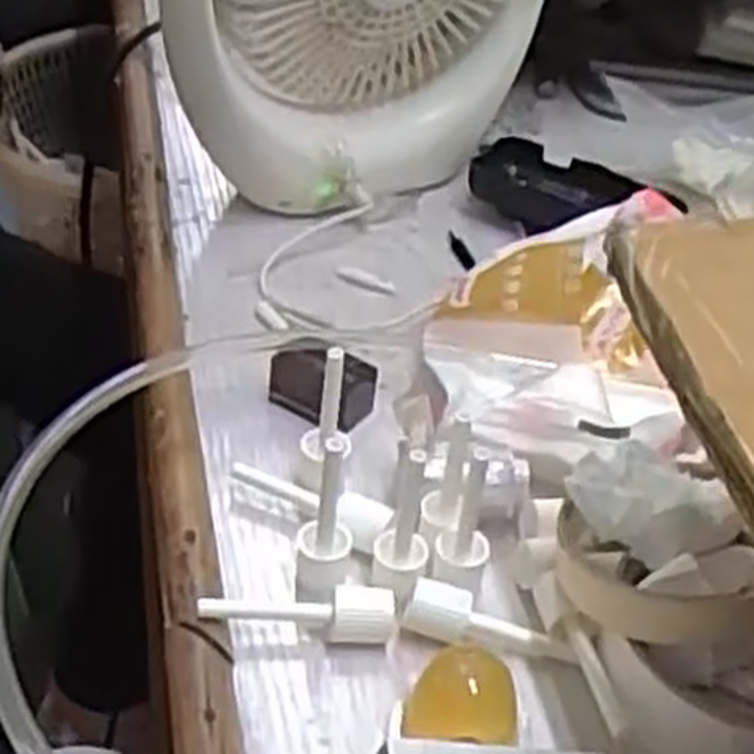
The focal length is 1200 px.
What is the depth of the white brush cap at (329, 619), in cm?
40.3
